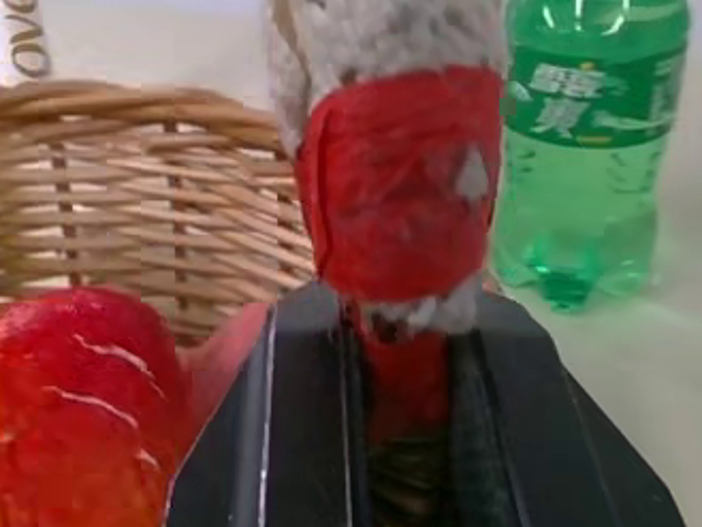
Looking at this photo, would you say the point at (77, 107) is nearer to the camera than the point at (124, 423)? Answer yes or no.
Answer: No.
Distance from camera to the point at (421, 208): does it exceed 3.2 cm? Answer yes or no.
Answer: Yes.
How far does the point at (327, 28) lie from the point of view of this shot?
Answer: 6.6 cm.
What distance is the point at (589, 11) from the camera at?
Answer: 27.2 cm.
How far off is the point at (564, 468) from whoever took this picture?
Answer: 6.4 cm.
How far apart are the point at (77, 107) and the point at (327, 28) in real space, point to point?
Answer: 16.9 cm.
